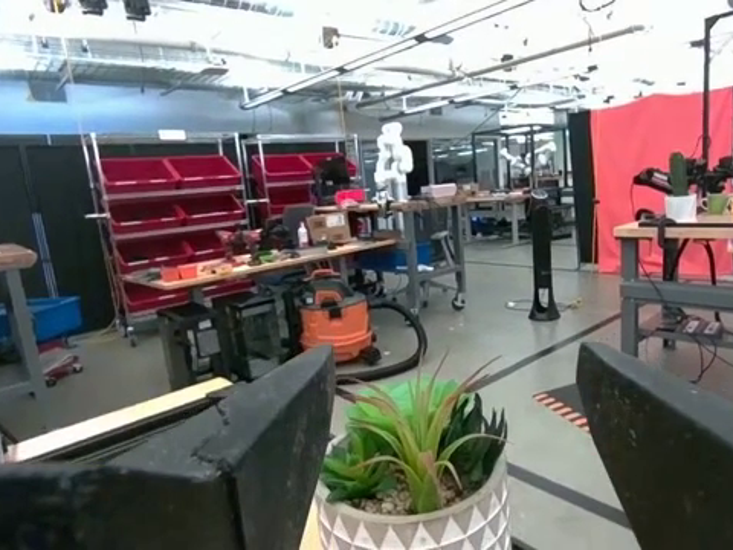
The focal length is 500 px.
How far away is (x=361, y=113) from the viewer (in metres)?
5.520

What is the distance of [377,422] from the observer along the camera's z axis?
31.6 cm

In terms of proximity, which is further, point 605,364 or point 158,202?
point 158,202

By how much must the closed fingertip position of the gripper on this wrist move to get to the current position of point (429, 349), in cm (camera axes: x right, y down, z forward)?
(40.0, 46.7, 311.8)

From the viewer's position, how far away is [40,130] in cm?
418.9

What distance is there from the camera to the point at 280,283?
334.5cm

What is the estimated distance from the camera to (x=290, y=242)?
3.641 m

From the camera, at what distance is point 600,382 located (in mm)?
91

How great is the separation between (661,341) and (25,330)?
11.103 ft

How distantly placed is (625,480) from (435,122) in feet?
18.234

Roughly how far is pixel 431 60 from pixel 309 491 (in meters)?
5.484

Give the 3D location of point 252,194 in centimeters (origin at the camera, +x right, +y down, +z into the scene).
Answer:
(-100.4, -71.4, 450.7)

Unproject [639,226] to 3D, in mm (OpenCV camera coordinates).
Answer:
(1263, -223, 2189)

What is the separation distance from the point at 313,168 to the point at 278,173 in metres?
0.317

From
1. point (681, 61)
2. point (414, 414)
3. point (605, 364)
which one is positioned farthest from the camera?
point (681, 61)

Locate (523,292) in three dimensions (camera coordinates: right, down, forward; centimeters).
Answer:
(140.8, 15.8, 434.3)

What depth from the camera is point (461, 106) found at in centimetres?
523.8

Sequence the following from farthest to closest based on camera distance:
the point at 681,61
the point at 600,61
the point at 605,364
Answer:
the point at 600,61 → the point at 681,61 → the point at 605,364

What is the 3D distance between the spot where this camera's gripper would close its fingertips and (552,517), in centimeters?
174.1

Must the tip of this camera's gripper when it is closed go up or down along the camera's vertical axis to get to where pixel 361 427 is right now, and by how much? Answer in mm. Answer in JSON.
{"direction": "down", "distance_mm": 80}

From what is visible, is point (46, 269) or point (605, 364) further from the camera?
point (46, 269)

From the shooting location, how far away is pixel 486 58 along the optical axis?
5.021 metres

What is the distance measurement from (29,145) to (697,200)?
14.440ft

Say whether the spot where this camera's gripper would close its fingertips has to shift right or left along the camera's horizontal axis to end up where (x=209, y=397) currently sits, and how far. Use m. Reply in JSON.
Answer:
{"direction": "left", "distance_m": 0.248}

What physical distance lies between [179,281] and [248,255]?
0.581 metres

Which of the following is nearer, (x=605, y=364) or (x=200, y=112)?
(x=605, y=364)

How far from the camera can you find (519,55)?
16.078 feet
